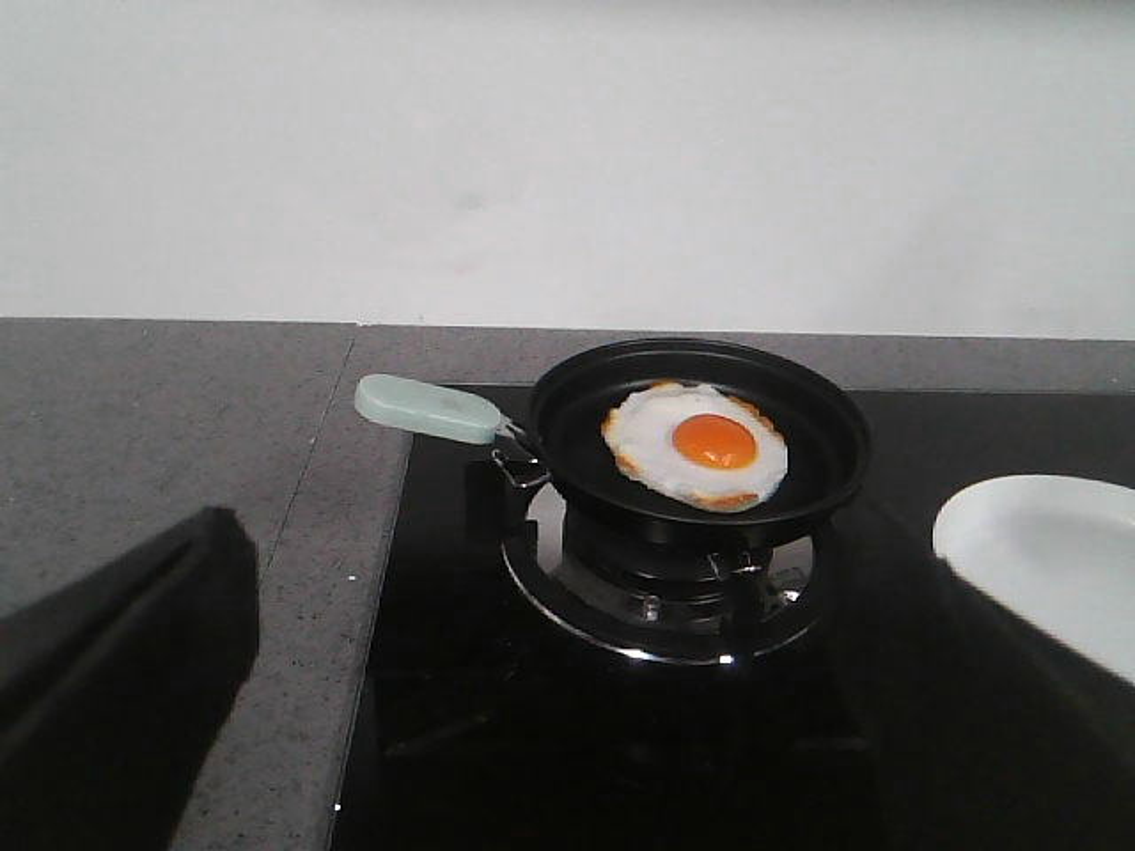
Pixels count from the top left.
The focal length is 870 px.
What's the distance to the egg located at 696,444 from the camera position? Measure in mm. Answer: 420mm.
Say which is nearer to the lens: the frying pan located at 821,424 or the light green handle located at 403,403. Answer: The light green handle.
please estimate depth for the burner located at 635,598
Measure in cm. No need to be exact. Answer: 42cm.
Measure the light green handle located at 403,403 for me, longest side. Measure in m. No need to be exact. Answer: 0.06m.
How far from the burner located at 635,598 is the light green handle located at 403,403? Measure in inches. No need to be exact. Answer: 6in.
